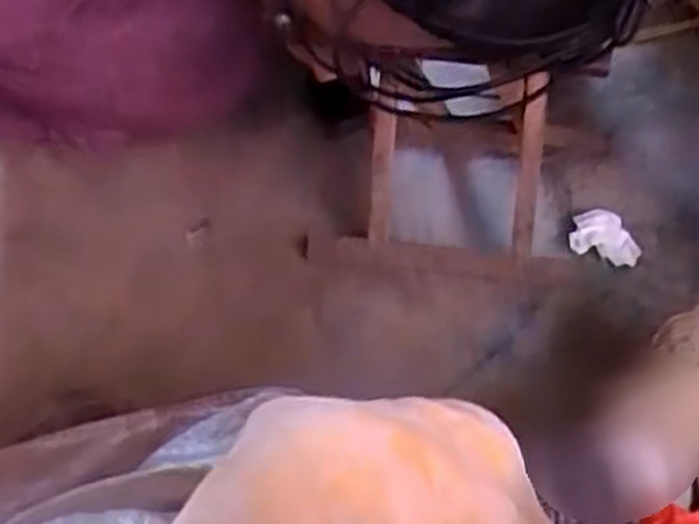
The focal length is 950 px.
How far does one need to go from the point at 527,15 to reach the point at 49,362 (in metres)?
0.616

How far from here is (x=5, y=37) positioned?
3.384ft

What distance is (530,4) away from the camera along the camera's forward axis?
0.771 m

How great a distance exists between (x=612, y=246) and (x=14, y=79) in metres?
0.723

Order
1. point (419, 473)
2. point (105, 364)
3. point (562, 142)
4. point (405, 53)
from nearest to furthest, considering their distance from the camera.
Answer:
point (419, 473), point (405, 53), point (105, 364), point (562, 142)

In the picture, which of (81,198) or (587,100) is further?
(587,100)

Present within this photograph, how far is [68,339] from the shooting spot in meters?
1.039

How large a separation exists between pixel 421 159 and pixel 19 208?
0.501 metres

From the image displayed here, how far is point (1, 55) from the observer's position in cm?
109.2

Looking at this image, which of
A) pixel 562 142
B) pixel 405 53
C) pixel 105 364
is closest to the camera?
pixel 405 53

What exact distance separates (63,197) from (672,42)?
86.7cm

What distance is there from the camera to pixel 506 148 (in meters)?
1.194

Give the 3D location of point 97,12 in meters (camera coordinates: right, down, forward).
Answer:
(-0.277, -0.275, 1.037)

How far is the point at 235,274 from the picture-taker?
42.86 inches

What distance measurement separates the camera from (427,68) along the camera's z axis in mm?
888

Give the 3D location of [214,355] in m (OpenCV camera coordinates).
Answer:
(-0.144, 0.100, 1.003)

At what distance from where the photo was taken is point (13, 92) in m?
1.165

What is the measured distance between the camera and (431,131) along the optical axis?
1.156 meters

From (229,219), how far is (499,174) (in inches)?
14.12

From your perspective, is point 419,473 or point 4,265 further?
point 4,265

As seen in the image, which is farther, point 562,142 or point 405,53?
point 562,142

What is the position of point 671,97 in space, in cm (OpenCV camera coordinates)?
(45.5, -23.2, 135.6)

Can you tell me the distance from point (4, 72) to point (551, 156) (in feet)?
2.202
